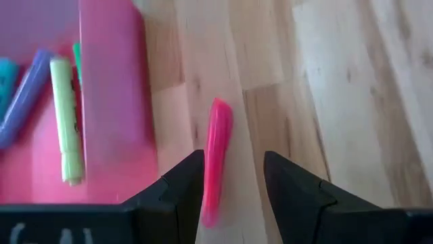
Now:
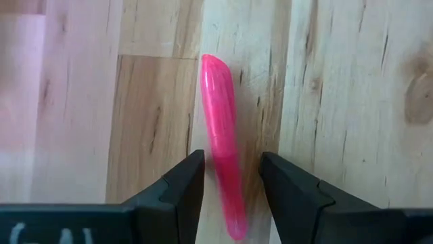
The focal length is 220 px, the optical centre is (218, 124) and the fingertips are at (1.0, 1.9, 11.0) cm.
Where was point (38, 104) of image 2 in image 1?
[193, 142]
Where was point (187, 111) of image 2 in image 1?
[311, 117]
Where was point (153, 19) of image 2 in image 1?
[262, 59]
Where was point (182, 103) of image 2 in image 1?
[305, 111]
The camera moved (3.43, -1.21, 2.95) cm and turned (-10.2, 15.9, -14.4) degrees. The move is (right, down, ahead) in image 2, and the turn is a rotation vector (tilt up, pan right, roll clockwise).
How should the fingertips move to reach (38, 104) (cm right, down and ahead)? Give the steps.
In image 1: (193, 142)
Lens distortion: small
Corrected for the turn = (193, 142) rotated by (10.2, -15.9, 14.4) degrees = (129, 87)
Disparity in x = 129 - 38 = 91 px
Pixels from centre = 129 - 218 = -89 px
Depth = (focal length * move right - pixels from centre * move ahead) / disparity = (220 * 3.43 - (-89) * 2.95) / 91 = (754.6 - (-262.55)) / 91 = 1017.15 / 91 = 11.2 cm
Right of the camera = (x - centre x) * depth / focal length = (38 - 218) * 11.2 / 220 = -9.2 cm
Down from the camera = (y - centre y) * depth / focal length = (104 - 124) * 11.2 / 220 = -1.0 cm
Offset = (right, down, depth) - fingertips = (-9.2, -1.0, 11.2) - (1.0, 1.9, 11.0) = (-10.2, -2.9, 0.2) cm
Between the fingers? no
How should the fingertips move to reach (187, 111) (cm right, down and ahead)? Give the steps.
In image 1: (311, 117)
Lens distortion: small
Corrected for the turn = (311, 117) rotated by (10.2, -15.9, 14.4) degrees = (250, 94)
Disparity in x = 250 - 187 = 63 px
Pixels from centre = 250 - 218 = 32 px
Depth = (focal length * move right - pixels from centre * move ahead) / disparity = (220 * 3.43 - 32 * 2.95) / 63 = (754.6 - 94.4) / 63 = 660.2 / 63 = 10.5 cm
Right of the camera = (x - centre x) * depth / focal length = (187 - 218) * 10.5 / 220 = -1.5 cm
Down from the camera = (y - centre y) * depth / focal length = (111 - 124) * 10.5 / 220 = -0.6 cm
Offset = (right, down, depth) - fingertips = (-1.5, -0.6, 10.5) - (1.0, 1.9, 11.0) = (-2.5, -2.5, -0.5) cm
Between the fingers? no
